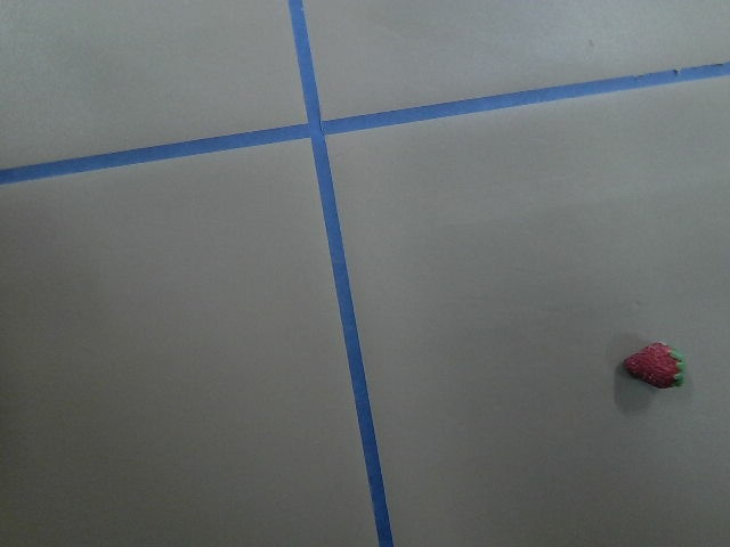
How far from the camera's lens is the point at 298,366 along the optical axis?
36.5 centimetres

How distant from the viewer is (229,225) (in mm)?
364

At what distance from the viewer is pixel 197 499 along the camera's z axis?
1.178 feet

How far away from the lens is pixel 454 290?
1.222 feet

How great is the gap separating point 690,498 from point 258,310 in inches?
13.25

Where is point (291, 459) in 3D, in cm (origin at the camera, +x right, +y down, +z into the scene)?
(-5.1, 12.6, 36.3)

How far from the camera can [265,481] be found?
0.362 m

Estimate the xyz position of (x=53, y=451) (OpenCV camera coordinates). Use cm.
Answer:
(-21.0, 11.8, 35.4)

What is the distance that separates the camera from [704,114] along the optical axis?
1.266 feet

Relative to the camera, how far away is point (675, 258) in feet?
1.255

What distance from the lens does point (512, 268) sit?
375 mm

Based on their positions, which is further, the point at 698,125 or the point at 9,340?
the point at 698,125

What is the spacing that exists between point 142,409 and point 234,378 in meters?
0.065

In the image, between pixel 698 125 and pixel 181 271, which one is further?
pixel 698 125

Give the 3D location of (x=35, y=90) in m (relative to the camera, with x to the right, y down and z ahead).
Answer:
(-0.224, -0.127, 0.359)

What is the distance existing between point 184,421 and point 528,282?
257mm

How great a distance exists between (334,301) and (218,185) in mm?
113

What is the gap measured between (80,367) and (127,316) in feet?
0.151

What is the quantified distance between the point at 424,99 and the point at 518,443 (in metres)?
0.251

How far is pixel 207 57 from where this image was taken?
1.200 ft

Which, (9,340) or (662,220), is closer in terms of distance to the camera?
(9,340)
